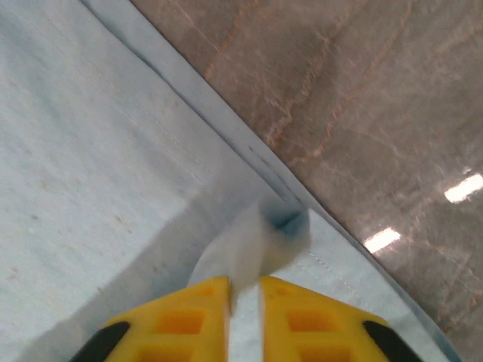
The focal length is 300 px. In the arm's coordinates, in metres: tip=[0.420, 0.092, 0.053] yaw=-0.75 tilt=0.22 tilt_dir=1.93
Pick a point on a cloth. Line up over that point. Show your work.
Cloth: pixel (130, 165)
Going straight down, the gripper lands at: (256, 250)
Gap right in the picture ≈ -0.056 m
Gap up in the picture ≈ 0.028 m
Picture right, in the arm's axes = (cos(yaw), sin(yaw)) = (cos(-0.75), sin(-0.75)) = (0.732, -0.682)
Picture up, in the arm's axes = (-sin(yaw), cos(yaw)) = (0.682, 0.732)
Move = gap right × picture right + gap up × picture up = -0.056 × (0.732, -0.682) + 0.028 × (0.682, 0.732) = (-0.022, 0.059) m
Goal = tip + move = (0.420, 0.092) + (-0.022, 0.059) = (0.398, 0.151) m
Length of the move = √((-0.022)² + 0.059²) = 0.063 m
Lined up before moving (within 0.02 m)? 0.063 ≥ 0.02, so no
